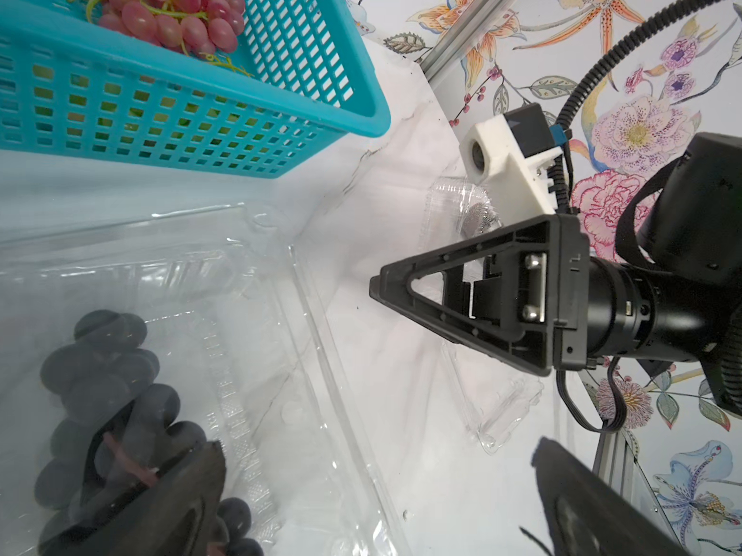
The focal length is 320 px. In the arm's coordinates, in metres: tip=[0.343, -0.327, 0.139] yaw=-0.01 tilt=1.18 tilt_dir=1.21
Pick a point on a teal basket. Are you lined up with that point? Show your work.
Teal basket: at (39, 82)
Where the gripper would land if lowered straight down: (232, 481)
Gap right in the picture ≈ -0.130 m
Gap up in the picture ≈ 0.123 m
Picture right, in the arm's axes = (cos(yaw), sin(yaw)) = (cos(-0.01), sin(-0.01)) = (1.000, -0.010)
Picture up, in the arm's axes = (-sin(yaw), cos(yaw)) = (0.010, 1.000)
Move = gap right × picture right + gap up × picture up = -0.130 × (1.000, -0.010) + 0.123 × (0.010, 1.000) = (-0.129, 0.124) m
New position = tip + move = (0.343, -0.327) + (-0.129, 0.124) = (0.214, -0.203) m
Length of the move = √((-0.129)² + 0.124²) = 0.179 m
Lined up (within 0.02 m)? 0.179 ≥ 0.02, so no
